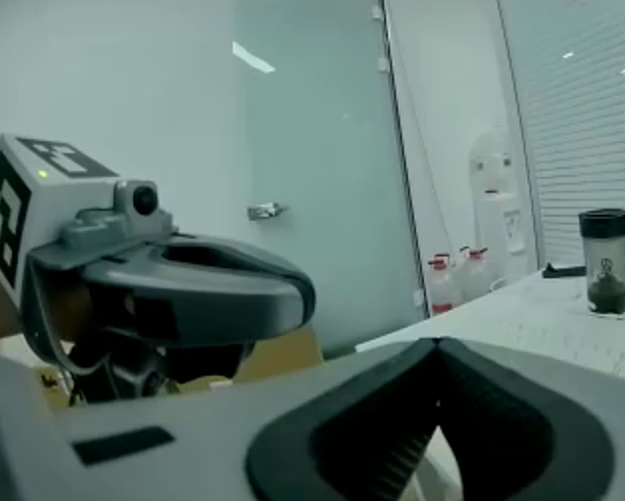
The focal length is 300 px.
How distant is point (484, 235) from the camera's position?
1941 millimetres

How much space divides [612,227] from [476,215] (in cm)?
181.0

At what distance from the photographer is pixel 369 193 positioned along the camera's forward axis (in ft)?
5.556

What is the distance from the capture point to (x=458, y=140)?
188.9 cm

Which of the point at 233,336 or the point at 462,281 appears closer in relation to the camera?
the point at 233,336

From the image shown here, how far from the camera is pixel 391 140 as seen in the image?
1.619 m

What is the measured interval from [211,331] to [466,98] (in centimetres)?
235.6

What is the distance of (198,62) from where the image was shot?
1.627 meters

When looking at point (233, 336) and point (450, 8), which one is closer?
point (233, 336)

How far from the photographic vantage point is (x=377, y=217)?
1713mm

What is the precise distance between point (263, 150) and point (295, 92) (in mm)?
373

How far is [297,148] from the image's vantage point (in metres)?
1.680

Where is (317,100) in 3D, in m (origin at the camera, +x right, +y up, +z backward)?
(-0.014, 0.841, -1.616)

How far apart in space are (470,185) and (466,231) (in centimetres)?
35.2

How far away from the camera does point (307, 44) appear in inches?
61.37

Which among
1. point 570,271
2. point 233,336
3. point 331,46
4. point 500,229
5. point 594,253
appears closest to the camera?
point 233,336

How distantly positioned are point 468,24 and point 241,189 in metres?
2.115

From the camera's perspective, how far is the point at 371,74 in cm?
155.7

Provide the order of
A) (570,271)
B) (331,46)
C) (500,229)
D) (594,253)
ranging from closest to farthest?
(594,253) < (570,271) < (331,46) < (500,229)

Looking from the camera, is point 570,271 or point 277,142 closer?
point 570,271

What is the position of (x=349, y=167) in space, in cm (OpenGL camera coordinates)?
(19.3, 46.5, -167.5)

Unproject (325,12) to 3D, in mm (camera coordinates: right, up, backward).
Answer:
(-31, 1403, -1512)

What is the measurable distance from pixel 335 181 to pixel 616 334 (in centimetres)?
152.5
